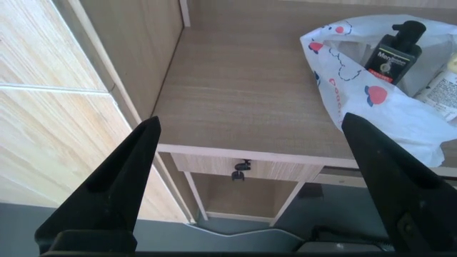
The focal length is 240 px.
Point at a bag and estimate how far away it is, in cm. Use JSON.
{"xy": [405, 118], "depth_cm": 31.7}
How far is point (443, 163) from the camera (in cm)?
37.4
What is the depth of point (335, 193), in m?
1.071
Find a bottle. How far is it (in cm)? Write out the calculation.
Position in the image: (395, 54)
Edge pixels: (383, 38), (415, 61)
Apparent size = sqrt((415 - 383)**2 + (61 - 38)**2) = 39 px
Actual size ~ 6.1 cm
Distance = focal length * actual size / apparent size = 240 * 6.1 / 39 = 37.5 cm
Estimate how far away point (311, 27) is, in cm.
57.2
